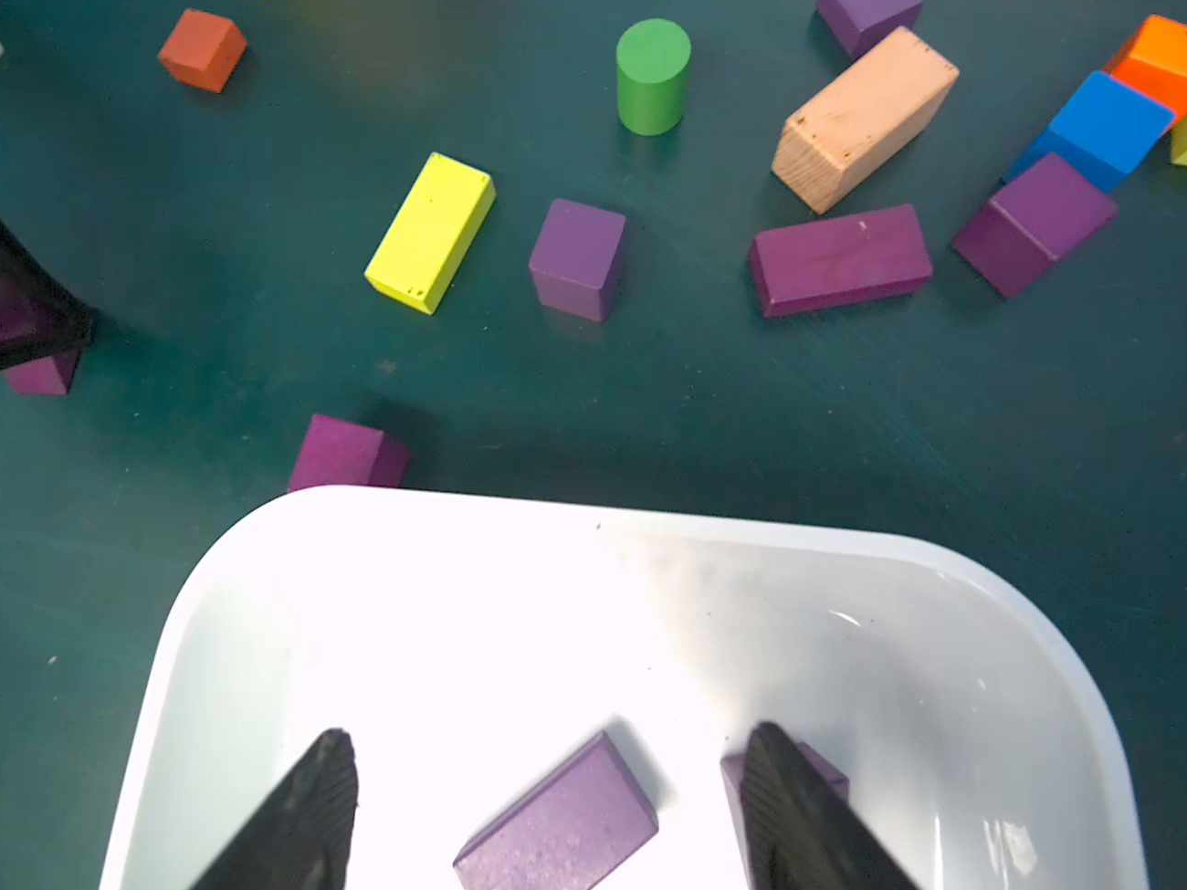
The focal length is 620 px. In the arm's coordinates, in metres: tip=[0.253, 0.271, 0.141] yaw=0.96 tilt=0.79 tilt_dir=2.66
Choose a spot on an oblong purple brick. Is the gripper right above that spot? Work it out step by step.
Oblong purple brick: pixel (556, 842)
Where the gripper would land: (583, 699)
Error right in the image ≈ -0.008 m
Error up in the image ≈ -0.039 m
Image right, in the arm's axes = (cos(yaw), sin(yaw)) = (cos(0.96), sin(0.96)) = (0.574, 0.819)
Image up, in the arm's axes = (-sin(yaw), cos(yaw)) = (-0.819, 0.574)
Move = error right × image right + error up × image up = -0.008 × (0.574, 0.819) + (-0.039) × (-0.819, 0.574) = (0.027, -0.029) m
Goal = tip + move = (0.253, 0.271) + (0.027, -0.029) = (0.280, 0.242) m
Distance to move = √(0.027² + (-0.029)²) = 0.040 m
Lined up (within 0.02 m)? 0.040 ≥ 0.02, so no
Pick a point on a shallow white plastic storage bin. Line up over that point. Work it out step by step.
Shallow white plastic storage bin: pixel (607, 515)
Where the gripper would land: (583, 699)
Error right in the image ≈ 0.011 m
Error up in the image ≈ 0.049 m
Image right, in the arm's axes = (cos(yaw), sin(yaw)) = (cos(0.96), sin(0.96)) = (0.574, 0.819)
Image up, in the arm's axes = (-sin(yaw), cos(yaw)) = (-0.819, 0.574)
Move = error right × image right + error up × image up = 0.011 × (0.574, 0.819) + 0.049 × (-0.819, 0.574) = (-0.034, 0.037) m
Goal = tip + move = (0.253, 0.271) + (-0.034, 0.037) = (0.219, 0.308) m
Distance to move = √((-0.034)² + 0.037²) = 0.050 m
Lined up before moving (within 0.02 m)? 0.050 ≥ 0.02, so no
